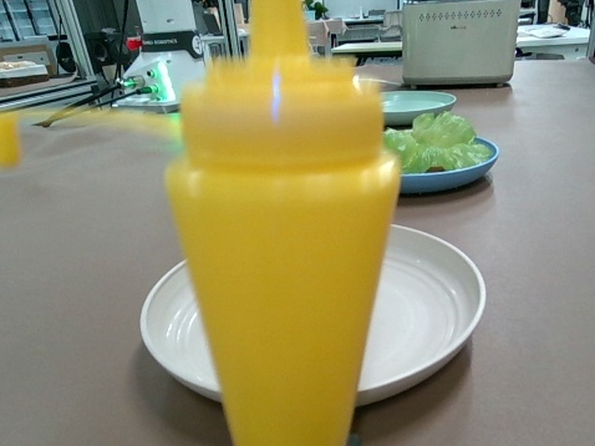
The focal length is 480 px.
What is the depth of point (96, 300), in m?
0.338
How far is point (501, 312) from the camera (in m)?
0.299
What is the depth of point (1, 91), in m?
1.620
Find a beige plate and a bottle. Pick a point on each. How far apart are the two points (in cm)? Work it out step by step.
Beige plate: pixel (428, 312), depth ~ 28.7 cm
Bottle: pixel (285, 274), depth ~ 6.3 cm
Offset across the image ~ 6.0 cm
Depth offset = 28.7 - 6.3 = 22.4 cm
Total distance = sqrt(offset across the image**2 + depth offset**2) = sqrt(6.0**2 + 22.4**2) = 23.2 cm
